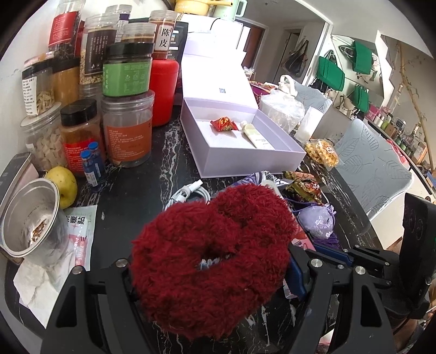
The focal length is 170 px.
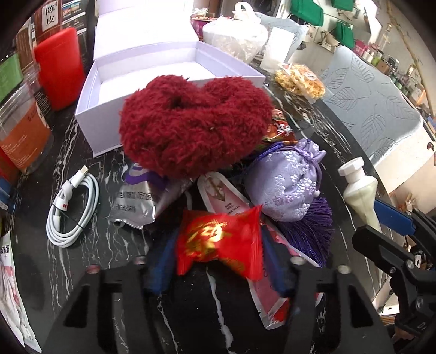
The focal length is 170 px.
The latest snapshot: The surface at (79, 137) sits one hundred sixty millimetres from the camera.
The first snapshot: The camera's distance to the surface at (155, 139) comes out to three hundred fourteen millimetres.
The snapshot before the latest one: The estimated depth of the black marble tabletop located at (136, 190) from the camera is two hundred seventeen millimetres.
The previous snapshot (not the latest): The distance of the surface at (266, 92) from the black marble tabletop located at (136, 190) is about five hundred eighty-eight millimetres.
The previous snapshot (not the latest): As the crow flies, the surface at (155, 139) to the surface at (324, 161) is four hundred thirty-one millimetres.
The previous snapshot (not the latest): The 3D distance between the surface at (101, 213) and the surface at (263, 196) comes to one hundred ninety-six millimetres.
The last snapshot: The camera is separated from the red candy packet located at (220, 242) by ninety-one millimetres.
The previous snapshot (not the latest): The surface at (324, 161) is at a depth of three hundred ninety-two millimetres.
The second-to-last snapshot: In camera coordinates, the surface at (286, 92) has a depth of five hundred seventy-five millimetres.
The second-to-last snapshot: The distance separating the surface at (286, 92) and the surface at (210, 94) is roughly three hundred seventy-nine millimetres.
